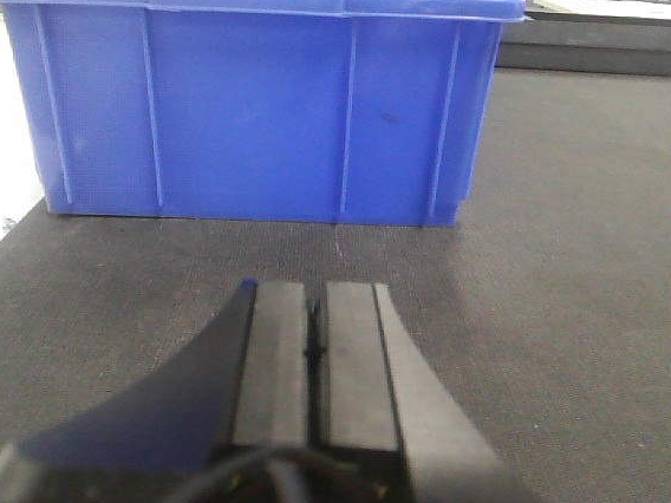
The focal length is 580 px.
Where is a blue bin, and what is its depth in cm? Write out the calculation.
Pixel: (256, 82)
Opposite edges: (18, 77), (488, 92)
Size in the image = √((488 − 18)² + (92 − 77)²) = 470 px
True size ≈ 31.3 cm
Distance from the camera = focal length × true size / size in the image = 580 × 31.3 / 470 = 38.6 cm
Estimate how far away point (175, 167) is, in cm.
41.6
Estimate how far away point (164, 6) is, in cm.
35.5
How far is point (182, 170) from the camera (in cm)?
41.8
